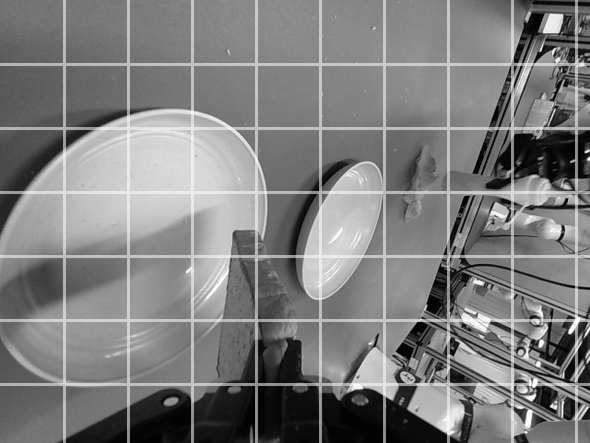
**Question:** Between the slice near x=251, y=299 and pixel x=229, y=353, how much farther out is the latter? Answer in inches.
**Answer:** 1.6

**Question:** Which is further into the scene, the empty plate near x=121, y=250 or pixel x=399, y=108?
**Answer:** pixel x=399, y=108

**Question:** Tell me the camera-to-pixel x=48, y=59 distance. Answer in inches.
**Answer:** 7.0

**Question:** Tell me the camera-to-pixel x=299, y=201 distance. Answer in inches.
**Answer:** 16.5

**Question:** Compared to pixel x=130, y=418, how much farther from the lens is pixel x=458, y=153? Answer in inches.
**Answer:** 37.2

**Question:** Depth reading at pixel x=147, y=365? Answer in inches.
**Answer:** 11.2

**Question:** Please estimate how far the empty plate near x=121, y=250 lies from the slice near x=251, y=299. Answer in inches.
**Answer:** 4.9

